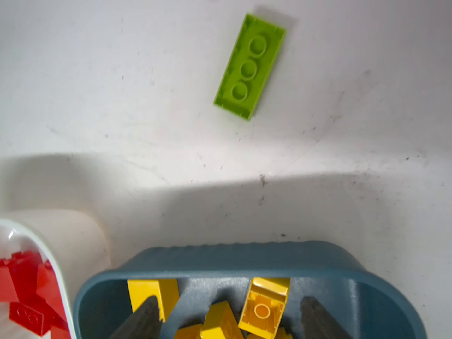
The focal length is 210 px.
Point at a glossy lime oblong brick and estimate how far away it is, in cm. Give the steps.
Position in the image: (260, 38)
Endpoints: (230, 59), (268, 75)
Apparent span = sqrt((268 - 230)^2 + (75 - 59)^2) = 41 px
Real span: about 3.2 cm
Depth = focal length * real span / apparent span = 210 * 3.2 / 41 = 16.4 cm
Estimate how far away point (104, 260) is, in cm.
21.8
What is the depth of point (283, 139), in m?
0.175
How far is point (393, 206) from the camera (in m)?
0.168
